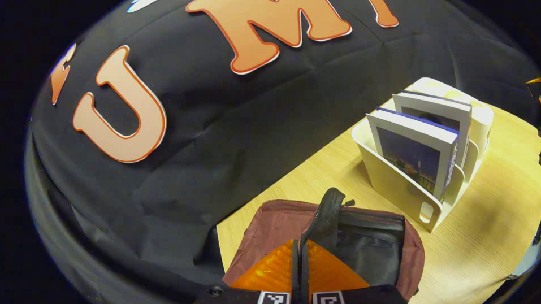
Q: distance between point (x=402, y=224) and point (x=235, y=274)?
[A] 20.1cm
[B] 10.7cm
[C] 71.5cm
[D] 37.9cm
[D] 37.9cm
Judging from the image, how far is point (x=420, y=134) from point (x=141, y=140)?
[A] 80.7cm
[B] 57.6cm
[B] 57.6cm
the camera and point (x=402, y=224) less than 46cm apart?
[A] Yes
[B] No
[A] Yes
How far back from the lens is point (x=404, y=218)?
[A] 25.0cm
[B] 14.6cm
[A] 25.0cm
Where along the depth axis is point (x=178, y=121), counting from the camera?
[A] 243.2cm
[B] 39.5cm
[C] 72.5cm
[D] 132.8cm
[B] 39.5cm
Tell me how far into the scene point (x=235, y=274) sits, measured from the camera.
[A] 68.2cm
[B] 14.5cm
[C] 6.7cm
[D] 31.5cm
[D] 31.5cm
Can you tell how far point (x=220, y=290) is from the camera?
[A] 4.0cm
[B] 5.9cm
[C] 8.7cm
[D] 2.7cm
[B] 5.9cm
